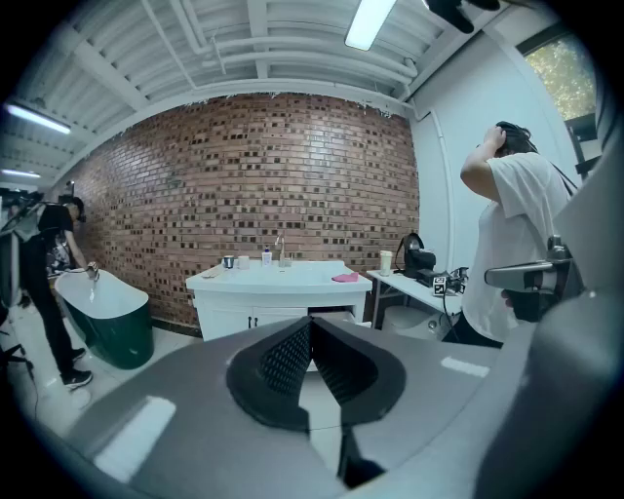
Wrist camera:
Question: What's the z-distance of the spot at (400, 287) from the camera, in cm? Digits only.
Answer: 84.3

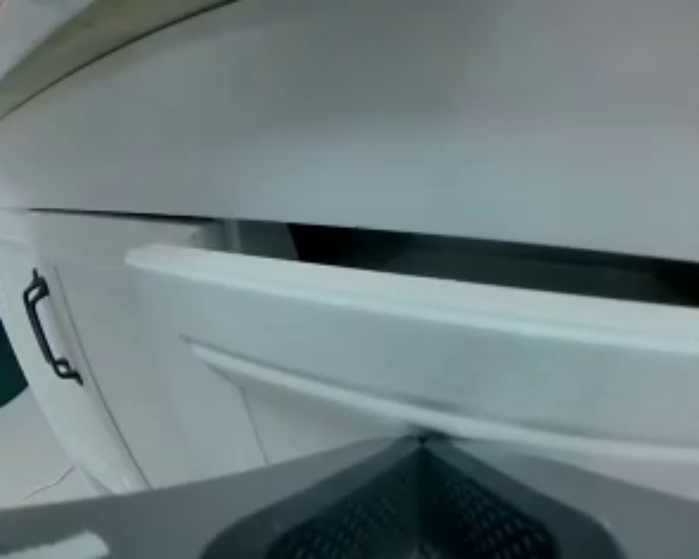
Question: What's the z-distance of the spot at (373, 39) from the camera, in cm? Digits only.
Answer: 9.3

